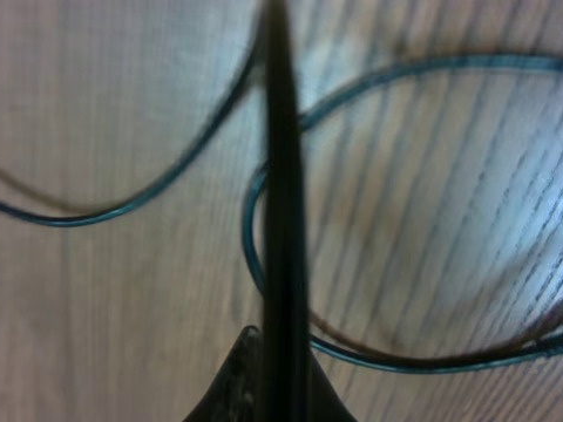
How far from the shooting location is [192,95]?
0.151m

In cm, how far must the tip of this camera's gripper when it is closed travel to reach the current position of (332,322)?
8.0

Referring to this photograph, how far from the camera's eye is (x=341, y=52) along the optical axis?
133mm

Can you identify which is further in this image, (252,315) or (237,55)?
(252,315)

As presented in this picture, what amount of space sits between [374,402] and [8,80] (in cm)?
22.4

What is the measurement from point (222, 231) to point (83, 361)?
0.422ft

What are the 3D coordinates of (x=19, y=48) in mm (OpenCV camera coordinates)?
(-113, -70, 161)

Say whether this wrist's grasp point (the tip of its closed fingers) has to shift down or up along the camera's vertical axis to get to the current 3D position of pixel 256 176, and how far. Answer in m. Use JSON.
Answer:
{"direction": "up", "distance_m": 0.049}

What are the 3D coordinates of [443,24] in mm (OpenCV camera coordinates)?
(53, -61, 123)

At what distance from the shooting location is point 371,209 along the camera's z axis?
0.493 feet

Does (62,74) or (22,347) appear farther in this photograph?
(22,347)

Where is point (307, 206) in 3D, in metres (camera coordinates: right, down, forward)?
(0.011, -0.002, 0.155)

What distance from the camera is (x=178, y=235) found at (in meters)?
0.175

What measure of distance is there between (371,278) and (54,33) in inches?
6.55

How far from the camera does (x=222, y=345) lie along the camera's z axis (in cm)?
19.1

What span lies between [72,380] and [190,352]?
0.292 feet

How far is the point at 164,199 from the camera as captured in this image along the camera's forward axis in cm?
17.0

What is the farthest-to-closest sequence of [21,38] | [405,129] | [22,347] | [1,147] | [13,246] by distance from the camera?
1. [22,347]
2. [13,246]
3. [1,147]
4. [21,38]
5. [405,129]

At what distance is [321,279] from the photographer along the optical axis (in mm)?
165

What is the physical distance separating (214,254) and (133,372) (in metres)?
0.096

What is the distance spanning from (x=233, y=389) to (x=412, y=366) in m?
0.130

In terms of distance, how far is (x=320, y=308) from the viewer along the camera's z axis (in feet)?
0.555

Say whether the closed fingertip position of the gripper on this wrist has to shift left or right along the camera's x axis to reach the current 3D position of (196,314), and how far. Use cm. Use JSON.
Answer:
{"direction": "left", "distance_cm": 4.2}

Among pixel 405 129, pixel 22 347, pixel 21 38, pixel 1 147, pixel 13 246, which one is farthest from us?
pixel 22 347

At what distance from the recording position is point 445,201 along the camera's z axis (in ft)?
0.468

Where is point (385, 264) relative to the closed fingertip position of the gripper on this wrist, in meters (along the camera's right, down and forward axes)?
(0.043, -0.013, 0.061)
